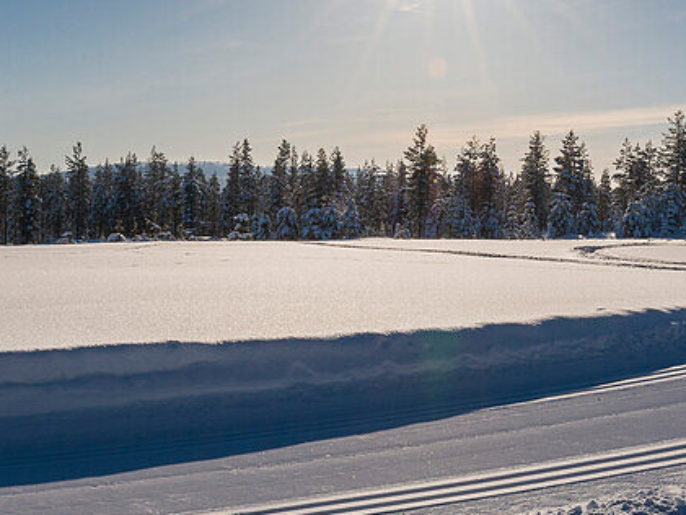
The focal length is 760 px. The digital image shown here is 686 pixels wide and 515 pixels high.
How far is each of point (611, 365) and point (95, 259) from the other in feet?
71.1

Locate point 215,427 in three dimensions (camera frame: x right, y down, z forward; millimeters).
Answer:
(-1252, 1754, 8043)

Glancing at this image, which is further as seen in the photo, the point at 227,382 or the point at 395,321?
the point at 395,321

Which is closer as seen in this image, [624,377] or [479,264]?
[624,377]

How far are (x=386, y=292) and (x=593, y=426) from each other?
8.68 meters

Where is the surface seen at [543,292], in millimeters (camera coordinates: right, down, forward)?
(4370, 766, 15995)

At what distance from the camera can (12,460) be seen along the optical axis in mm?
7126

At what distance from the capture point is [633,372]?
9938mm

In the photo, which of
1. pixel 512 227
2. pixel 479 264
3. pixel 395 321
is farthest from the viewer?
pixel 512 227

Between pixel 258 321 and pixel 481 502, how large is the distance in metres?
6.23

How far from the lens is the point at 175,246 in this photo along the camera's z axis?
129ft

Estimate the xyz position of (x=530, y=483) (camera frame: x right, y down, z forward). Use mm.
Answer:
(1549, 1842, 6069)

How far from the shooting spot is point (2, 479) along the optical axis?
658 cm

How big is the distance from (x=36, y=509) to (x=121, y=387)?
267 centimetres

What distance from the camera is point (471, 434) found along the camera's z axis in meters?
7.48

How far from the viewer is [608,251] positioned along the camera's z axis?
3614 cm

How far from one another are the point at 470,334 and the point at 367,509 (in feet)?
16.7

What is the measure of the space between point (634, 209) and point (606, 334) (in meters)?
48.6

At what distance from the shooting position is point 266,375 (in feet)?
29.9

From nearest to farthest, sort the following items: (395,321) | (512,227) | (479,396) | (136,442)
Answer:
(136,442) < (479,396) < (395,321) < (512,227)

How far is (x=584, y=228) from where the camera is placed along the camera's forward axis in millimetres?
77233

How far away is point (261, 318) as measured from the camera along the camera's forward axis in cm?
1183

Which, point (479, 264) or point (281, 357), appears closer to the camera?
point (281, 357)
